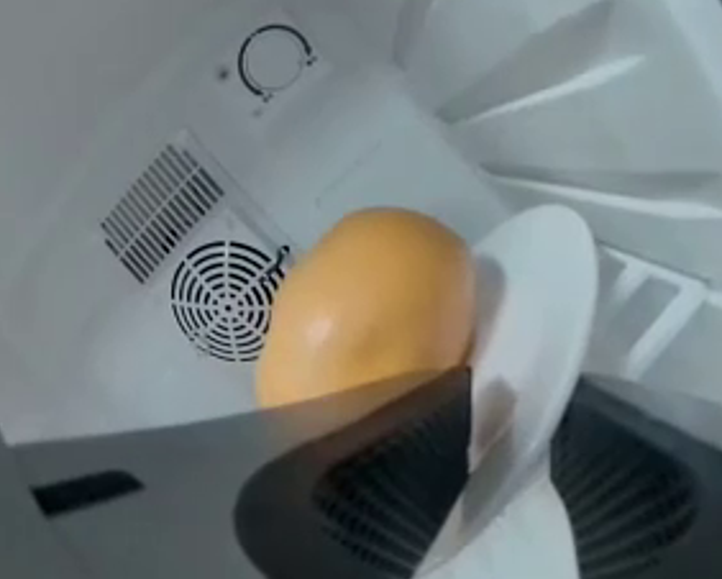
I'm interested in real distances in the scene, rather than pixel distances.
Distance between the spot at pixel (236, 336) and the spot at pixel (239, 8) please around 195 mm
How far is the spot at pixel (216, 190) beyond the spot at pixel (239, 8) as seen from the camera? around 45 mm
Need to know the nearer one: the spot at pixel (236, 336) or the spot at pixel (288, 96). the spot at pixel (288, 96)
What's the camera's distance to the spot at pixel (177, 93)? around 221 mm
Tell me how far into the scene the spot at pixel (252, 190) sits, measured from the camera. around 239 mm
What distance separates the spot at pixel (183, 185) from the camera? around 240 mm
